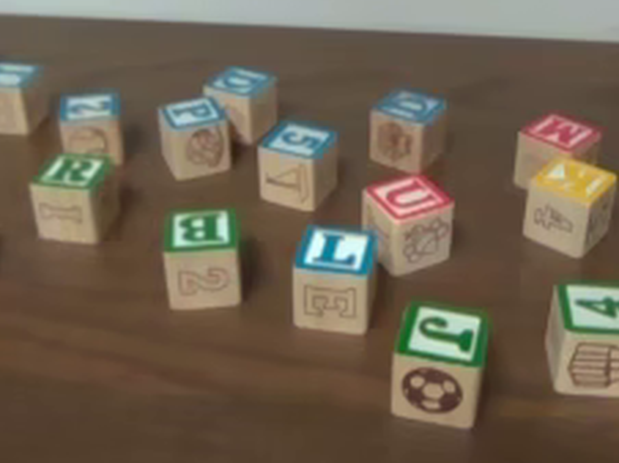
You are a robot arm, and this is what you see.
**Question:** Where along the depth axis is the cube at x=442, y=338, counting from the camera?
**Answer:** about 313 mm

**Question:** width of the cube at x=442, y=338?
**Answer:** about 30 mm

